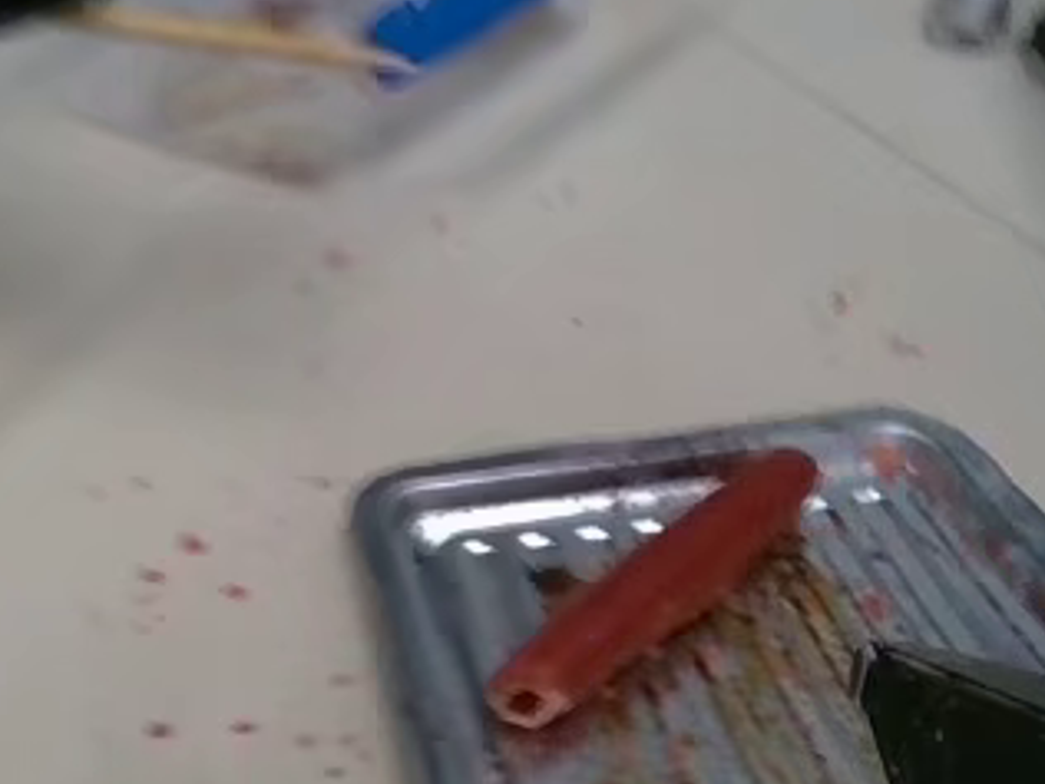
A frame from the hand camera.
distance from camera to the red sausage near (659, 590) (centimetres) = 24.8
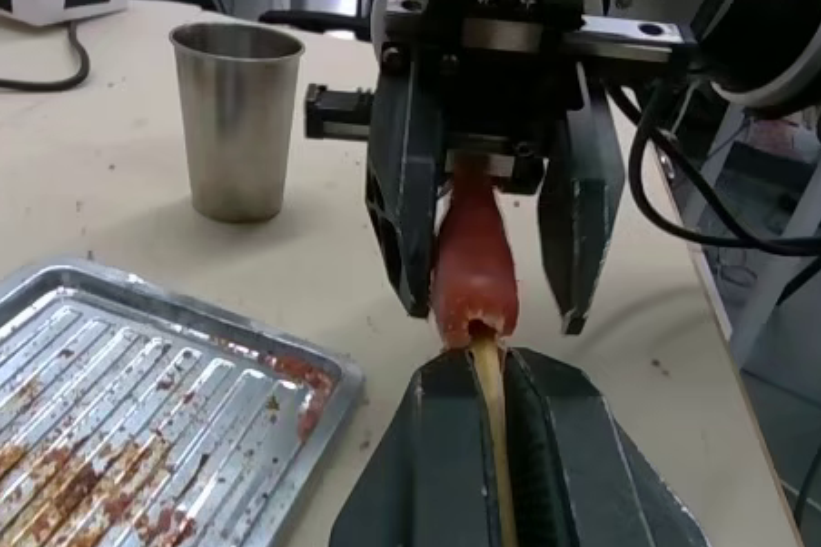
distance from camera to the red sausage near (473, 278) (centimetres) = 12.7
